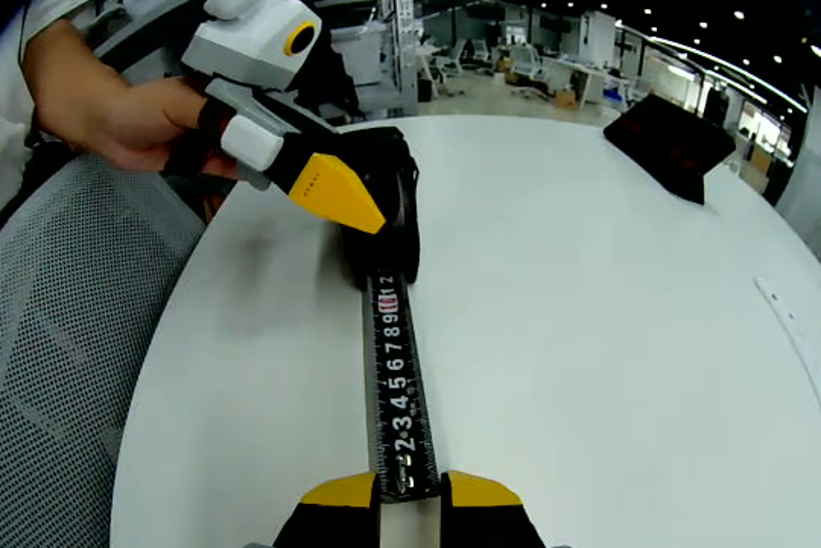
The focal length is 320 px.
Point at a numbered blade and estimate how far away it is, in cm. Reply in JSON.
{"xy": [402, 461], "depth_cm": 11.2}
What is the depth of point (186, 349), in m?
0.187
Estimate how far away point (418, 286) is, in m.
0.212
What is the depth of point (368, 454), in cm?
14.1
